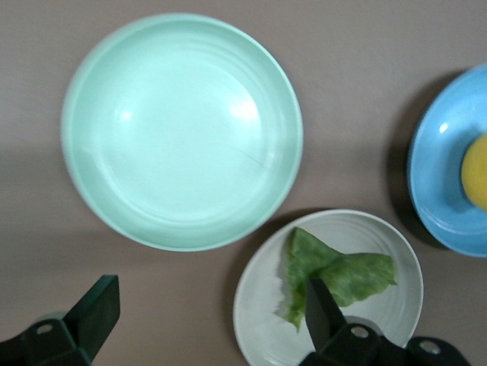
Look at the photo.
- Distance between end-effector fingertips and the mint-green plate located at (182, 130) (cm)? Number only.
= 16.2
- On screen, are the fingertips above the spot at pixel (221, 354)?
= Yes
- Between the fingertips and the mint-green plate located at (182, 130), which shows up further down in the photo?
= The fingertips
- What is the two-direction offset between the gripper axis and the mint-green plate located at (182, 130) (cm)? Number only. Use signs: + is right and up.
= [-3.5, 8.9]
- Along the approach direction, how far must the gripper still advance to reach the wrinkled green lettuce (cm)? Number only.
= 12.7
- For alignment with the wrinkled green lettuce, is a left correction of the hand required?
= No
